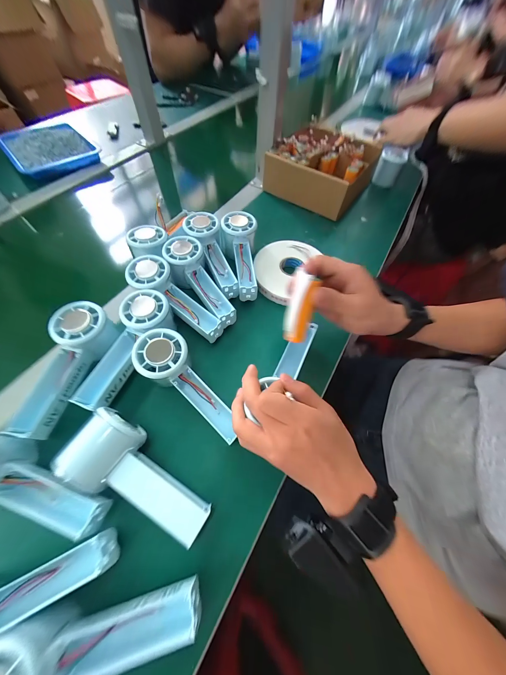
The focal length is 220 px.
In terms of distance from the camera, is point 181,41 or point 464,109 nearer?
point 464,109

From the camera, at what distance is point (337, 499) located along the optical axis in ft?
0.646

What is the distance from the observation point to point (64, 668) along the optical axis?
0.158 m

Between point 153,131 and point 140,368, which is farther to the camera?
point 153,131

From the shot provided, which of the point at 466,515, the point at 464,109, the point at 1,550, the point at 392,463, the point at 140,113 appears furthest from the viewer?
the point at 140,113

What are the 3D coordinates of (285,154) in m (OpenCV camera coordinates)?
(0.063, -0.360, 0.441)

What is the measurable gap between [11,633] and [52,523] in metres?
0.059

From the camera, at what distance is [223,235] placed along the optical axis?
0.357 metres

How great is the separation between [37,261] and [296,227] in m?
0.984

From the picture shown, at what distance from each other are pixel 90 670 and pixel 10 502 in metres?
0.139

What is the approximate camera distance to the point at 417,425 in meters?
0.309

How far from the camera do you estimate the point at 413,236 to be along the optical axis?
62.6cm

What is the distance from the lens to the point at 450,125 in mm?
415

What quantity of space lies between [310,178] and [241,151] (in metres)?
1.055

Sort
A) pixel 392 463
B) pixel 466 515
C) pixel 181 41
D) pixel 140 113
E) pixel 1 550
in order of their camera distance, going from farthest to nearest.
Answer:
pixel 181 41 → pixel 140 113 → pixel 392 463 → pixel 466 515 → pixel 1 550

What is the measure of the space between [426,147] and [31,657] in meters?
0.880

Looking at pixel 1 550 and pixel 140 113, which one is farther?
pixel 140 113

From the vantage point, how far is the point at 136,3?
0.672 m

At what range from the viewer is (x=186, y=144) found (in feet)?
3.856

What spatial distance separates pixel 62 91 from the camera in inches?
62.73

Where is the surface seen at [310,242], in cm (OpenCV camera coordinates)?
(11.2, -18.6, 44.1)

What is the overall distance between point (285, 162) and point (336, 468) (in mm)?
508

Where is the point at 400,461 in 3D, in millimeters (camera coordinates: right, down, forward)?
(205, 173, 311)
